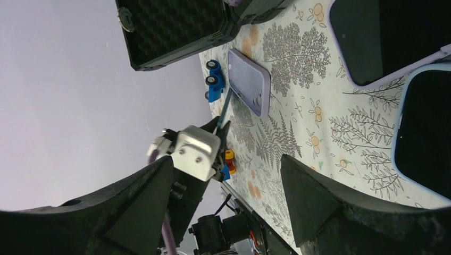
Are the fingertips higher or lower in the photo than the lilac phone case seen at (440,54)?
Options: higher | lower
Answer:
lower
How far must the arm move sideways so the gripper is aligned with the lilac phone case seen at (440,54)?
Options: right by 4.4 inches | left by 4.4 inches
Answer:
right by 4.4 inches
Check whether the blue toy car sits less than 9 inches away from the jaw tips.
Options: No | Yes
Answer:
No
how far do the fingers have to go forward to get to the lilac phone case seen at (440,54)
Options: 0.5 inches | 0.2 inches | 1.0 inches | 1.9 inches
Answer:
1.0 inches
